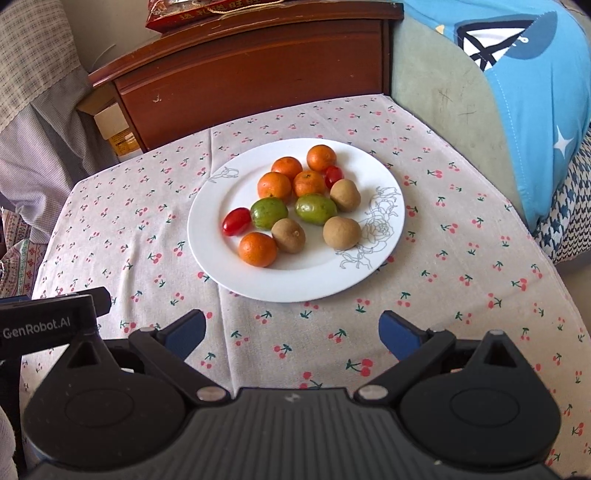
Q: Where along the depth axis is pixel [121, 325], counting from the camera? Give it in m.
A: approx. 0.210 metres
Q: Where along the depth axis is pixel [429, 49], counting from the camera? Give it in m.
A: approx. 0.251 metres
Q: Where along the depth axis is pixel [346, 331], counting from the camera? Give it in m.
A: approx. 0.184 metres
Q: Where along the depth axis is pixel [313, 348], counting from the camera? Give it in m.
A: approx. 0.181 metres
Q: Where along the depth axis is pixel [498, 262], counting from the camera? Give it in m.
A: approx. 0.192 metres
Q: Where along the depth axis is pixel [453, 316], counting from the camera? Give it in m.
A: approx. 0.175 metres
